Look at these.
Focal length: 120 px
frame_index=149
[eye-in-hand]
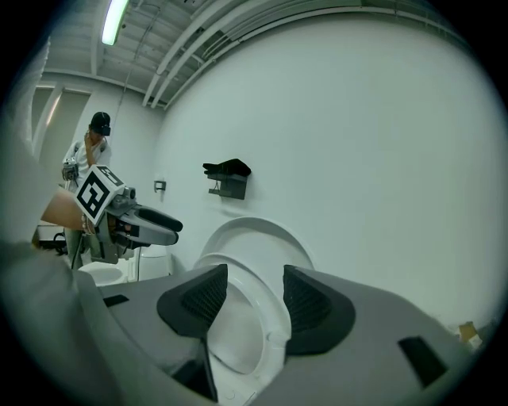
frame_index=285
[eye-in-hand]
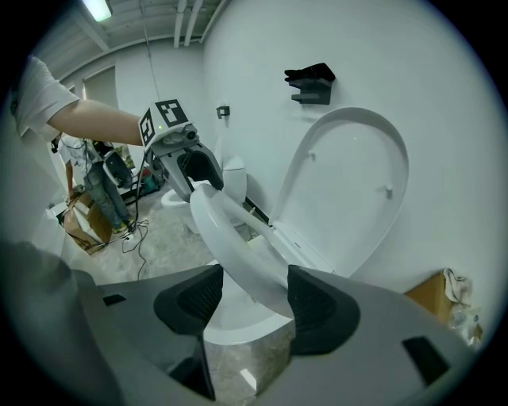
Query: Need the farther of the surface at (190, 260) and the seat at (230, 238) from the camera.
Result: I'd go with the surface at (190, 260).
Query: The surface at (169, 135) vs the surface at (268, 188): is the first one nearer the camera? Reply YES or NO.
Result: YES.
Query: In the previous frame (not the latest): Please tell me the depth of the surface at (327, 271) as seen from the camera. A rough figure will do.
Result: It's about 33 cm away.
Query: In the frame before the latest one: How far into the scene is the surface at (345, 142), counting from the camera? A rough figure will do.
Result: Close to 32 cm.
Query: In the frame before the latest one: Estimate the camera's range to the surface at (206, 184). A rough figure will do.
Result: Somewhere near 69 cm.
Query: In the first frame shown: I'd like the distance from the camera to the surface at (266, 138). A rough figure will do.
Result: About 48 cm.
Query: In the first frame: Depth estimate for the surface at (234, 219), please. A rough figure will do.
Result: 31 cm from the camera.
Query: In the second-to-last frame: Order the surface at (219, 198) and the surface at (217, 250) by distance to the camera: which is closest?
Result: The surface at (217, 250) is nearer.
